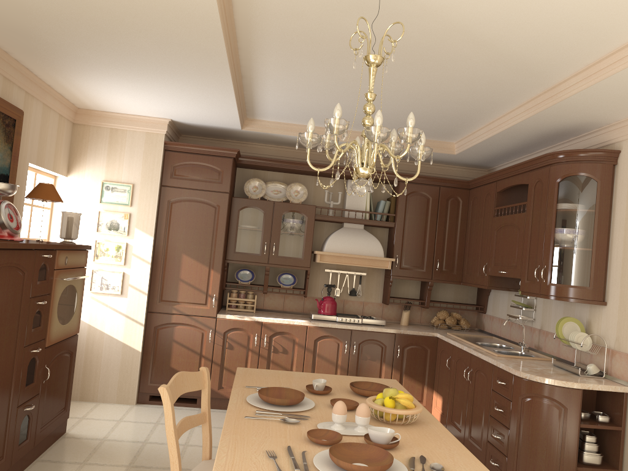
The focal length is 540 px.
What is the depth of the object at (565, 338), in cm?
370.9
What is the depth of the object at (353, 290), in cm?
551.6
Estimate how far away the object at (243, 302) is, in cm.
525.7
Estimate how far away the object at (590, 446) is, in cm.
336.3
